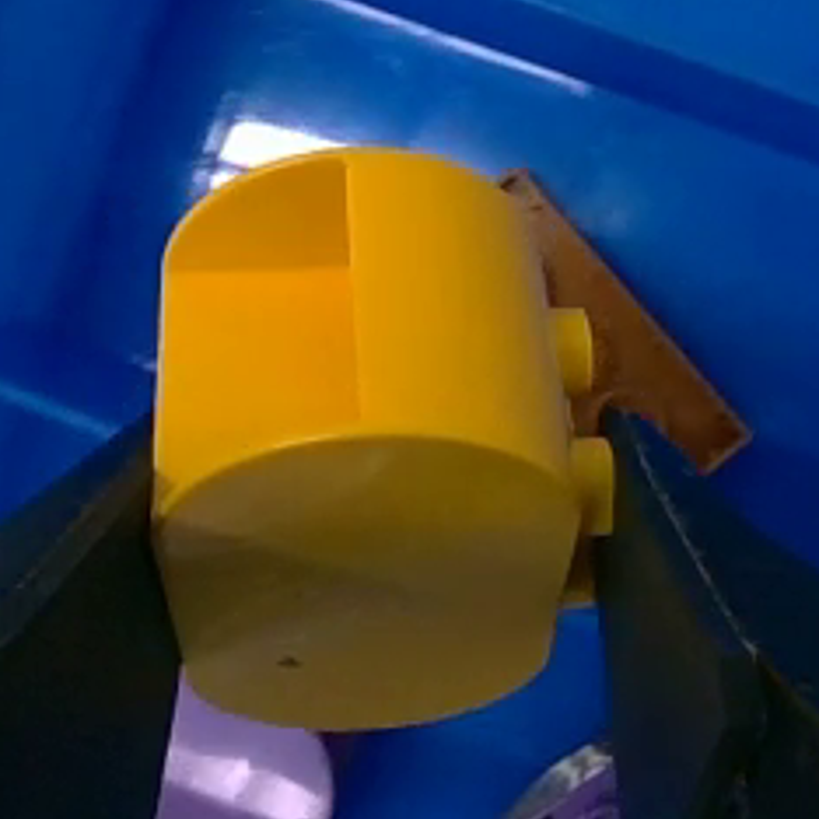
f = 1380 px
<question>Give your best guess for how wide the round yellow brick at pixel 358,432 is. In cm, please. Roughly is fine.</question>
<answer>About 4 centimeters.</answer>
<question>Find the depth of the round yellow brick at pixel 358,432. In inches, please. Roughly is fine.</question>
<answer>About 4 inches.</answer>
